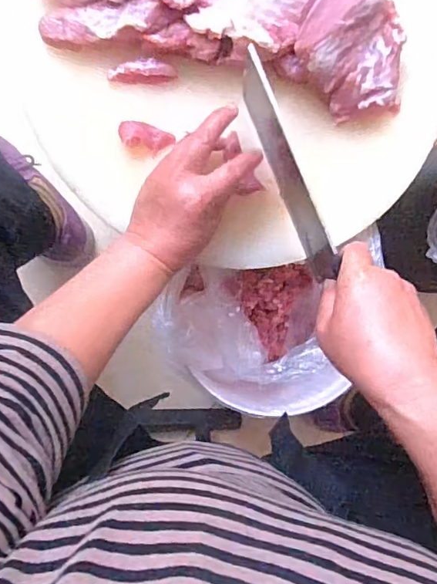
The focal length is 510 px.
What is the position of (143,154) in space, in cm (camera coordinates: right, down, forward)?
(-6.9, -12.6, 47.5)

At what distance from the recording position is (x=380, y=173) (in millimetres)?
492

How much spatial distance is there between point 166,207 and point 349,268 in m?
0.157

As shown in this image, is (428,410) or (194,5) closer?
(428,410)

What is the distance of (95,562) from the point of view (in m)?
0.201

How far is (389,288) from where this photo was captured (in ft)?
1.129

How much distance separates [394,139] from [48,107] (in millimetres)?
319

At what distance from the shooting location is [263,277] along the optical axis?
0.638 metres

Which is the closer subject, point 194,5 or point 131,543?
point 131,543

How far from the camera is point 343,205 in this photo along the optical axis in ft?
1.642

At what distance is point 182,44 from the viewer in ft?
1.477

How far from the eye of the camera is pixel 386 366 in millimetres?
322

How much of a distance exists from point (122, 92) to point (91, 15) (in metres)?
0.065

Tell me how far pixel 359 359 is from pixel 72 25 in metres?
0.369

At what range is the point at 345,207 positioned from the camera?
0.500 meters

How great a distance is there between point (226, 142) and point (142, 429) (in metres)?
0.446

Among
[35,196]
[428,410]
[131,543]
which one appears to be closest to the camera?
[131,543]

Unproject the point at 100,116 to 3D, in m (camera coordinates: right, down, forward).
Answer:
(-0.106, -0.157, 0.464)

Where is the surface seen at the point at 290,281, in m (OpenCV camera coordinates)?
(0.092, -0.013, 0.643)

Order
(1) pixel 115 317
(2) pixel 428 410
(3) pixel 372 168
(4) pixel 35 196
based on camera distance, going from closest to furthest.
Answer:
1. (2) pixel 428 410
2. (1) pixel 115 317
3. (3) pixel 372 168
4. (4) pixel 35 196

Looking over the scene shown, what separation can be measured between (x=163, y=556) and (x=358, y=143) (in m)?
0.413

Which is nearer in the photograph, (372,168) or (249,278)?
(372,168)

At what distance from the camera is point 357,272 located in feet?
1.145
